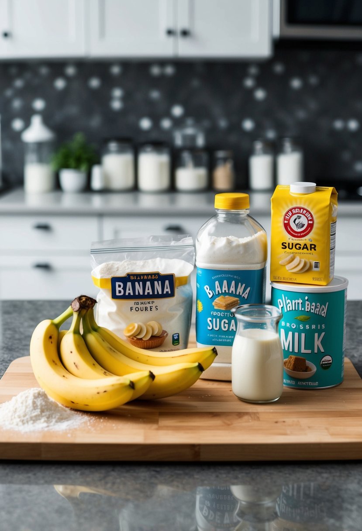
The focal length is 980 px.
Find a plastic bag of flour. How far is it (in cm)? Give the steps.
Location: (145, 289)
Endpoints: (128, 238), (166, 351)
Apparent size = sqrt((166 - 128)**2 + (351 - 238)**2) = 119 px
Physical size ~ 15.4 cm
Distance = focal length * physical size / apparent size = 980 * 15.4 / 119 = 126.8 cm
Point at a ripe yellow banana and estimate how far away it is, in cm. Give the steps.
Location: (145, 353)
Endpoints: (84, 326), (208, 365)
Apparent size = sqrt((208 - 84)**2 + (365 - 326)**2) = 130 px
Physical size ~ 16.1 cm
Distance = focal length * physical size / apparent size = 980 * 16.1 / 130 = 121.4 cm
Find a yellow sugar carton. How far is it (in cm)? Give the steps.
Location: (303, 233)
Endpoints: (301, 283), (305, 183)
Apparent size = sqrt((305 - 301)**2 + (283 - 183)**2) = 100 px
Physical size ~ 12.3 cm
Distance = focal length * physical size / apparent size = 980 * 12.3 / 100 = 120.5 cm
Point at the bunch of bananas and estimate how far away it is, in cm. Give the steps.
Location: (106, 363)
Endpoints: (29, 349), (197, 378)
Apparent size = sqrt((197 - 29)**2 + (378 - 349)**2) = 170 px
Physical size ~ 20.3 cm
Distance = focal length * physical size / apparent size = 980 * 20.3 / 170 = 117.0 cm
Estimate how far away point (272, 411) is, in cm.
115.3
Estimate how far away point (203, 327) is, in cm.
124.8
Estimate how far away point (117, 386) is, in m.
1.089
